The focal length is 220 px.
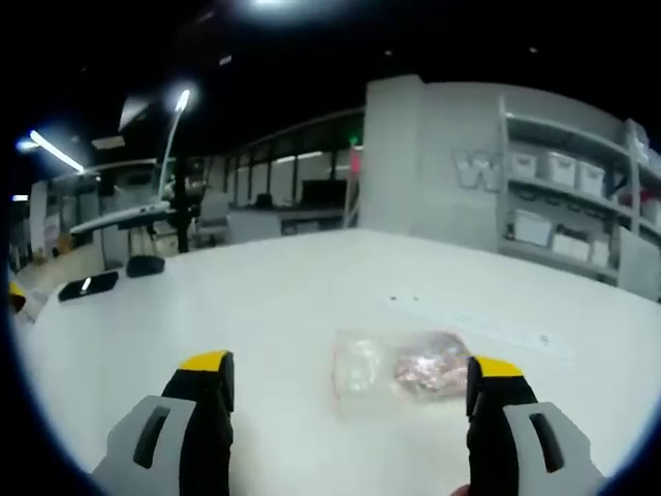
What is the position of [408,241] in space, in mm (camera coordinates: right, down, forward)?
(239, -58, 811)

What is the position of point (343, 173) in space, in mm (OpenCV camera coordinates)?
(-35, -1373, 3425)

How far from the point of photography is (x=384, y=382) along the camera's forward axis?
6.14 inches

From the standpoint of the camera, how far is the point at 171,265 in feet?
1.24

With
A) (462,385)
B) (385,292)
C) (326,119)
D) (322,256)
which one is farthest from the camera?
(326,119)

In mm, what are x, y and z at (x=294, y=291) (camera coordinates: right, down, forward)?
(-76, 53, 321)

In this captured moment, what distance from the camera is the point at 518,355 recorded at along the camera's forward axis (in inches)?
6.57

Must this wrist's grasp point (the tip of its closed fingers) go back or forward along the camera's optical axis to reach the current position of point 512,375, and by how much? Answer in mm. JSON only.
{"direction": "back", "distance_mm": 60}

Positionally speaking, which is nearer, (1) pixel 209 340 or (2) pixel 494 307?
(1) pixel 209 340

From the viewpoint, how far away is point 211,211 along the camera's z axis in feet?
8.30

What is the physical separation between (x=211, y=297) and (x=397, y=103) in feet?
9.16

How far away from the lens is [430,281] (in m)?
0.39

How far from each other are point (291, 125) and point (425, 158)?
2908 mm

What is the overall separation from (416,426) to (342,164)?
3691 millimetres

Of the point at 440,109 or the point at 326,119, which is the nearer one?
the point at 440,109

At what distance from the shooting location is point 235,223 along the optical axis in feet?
7.66

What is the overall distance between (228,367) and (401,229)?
2508 mm

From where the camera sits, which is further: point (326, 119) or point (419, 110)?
point (326, 119)

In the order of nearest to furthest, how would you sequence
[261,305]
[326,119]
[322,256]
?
[261,305], [322,256], [326,119]

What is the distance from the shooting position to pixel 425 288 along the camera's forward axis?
1.172 ft

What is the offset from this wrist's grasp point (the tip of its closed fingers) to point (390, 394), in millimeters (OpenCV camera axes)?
(24, 51, 16)

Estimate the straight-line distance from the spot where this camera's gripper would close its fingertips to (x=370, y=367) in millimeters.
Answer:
64

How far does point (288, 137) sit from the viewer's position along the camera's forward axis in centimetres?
384.6

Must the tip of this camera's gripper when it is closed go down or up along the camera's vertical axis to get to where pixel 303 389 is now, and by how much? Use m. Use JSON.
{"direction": "down", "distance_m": 0.047}

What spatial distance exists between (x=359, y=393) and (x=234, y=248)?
0.53 meters

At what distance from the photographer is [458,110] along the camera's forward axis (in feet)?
6.33

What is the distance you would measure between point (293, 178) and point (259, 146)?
1375 millimetres
